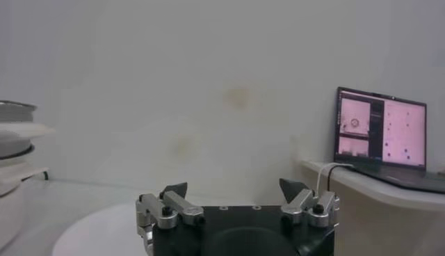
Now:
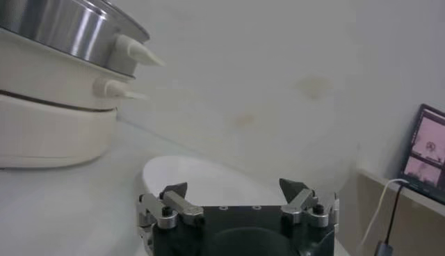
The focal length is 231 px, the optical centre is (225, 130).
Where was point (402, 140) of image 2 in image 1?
[331, 123]
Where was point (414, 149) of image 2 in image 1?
[341, 129]
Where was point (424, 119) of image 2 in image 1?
[343, 100]
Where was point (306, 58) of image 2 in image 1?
[223, 72]
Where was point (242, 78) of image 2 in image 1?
[168, 106]
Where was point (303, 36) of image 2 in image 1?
[214, 52]
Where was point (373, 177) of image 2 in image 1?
[311, 166]
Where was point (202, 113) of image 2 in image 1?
[138, 150]
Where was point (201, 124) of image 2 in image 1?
[140, 161]
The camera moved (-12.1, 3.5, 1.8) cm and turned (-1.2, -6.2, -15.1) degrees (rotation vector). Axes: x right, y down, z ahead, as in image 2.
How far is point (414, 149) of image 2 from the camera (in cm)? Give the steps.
Same point in image 1: (341, 129)
Lens distortion: small
Corrected for the turn = (341, 129) rotated by (1.2, 6.2, 15.1) degrees = (370, 160)
Disparity in x = 370 - 414 = -44 px
Pixels from centre = 370 - 225 = 145 px
Depth = (focal length * move right - pixels from centre * move ahead) / disparity = (231 * (-12.1) - 145 * 1.8) / (-44) = (-2795.1 - 261) / (-44) = -3056.1 / (-44) = 69.5 cm
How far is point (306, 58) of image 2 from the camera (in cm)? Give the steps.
Same point in image 1: (223, 72)
Lens distortion: small
Corrected for the turn = (223, 72) rotated by (1.2, 6.2, 15.1) degrees = (264, 71)
Disparity in x = 264 - 306 = -42 px
Pixels from centre = 264 - 225 = 39 px
Depth = (focal length * move right - pixels from centre * move ahead) / disparity = (231 * (-12.1) - 39 * 1.8) / (-42) = (-2795.1 - 70.2) / (-42) = -2865.3 / (-42) = 68.2 cm
